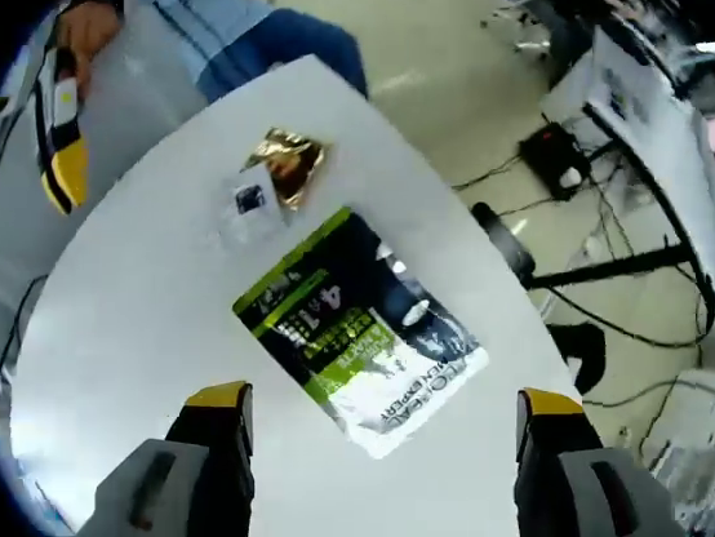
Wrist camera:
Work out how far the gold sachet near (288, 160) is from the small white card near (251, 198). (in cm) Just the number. 4.2
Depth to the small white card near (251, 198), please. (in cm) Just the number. 19.6
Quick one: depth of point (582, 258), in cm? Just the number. 102.6
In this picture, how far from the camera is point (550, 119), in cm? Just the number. 104.8
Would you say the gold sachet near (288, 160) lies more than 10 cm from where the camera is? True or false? true
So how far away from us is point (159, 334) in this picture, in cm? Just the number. 17.6
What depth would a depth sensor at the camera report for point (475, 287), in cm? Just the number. 19.5
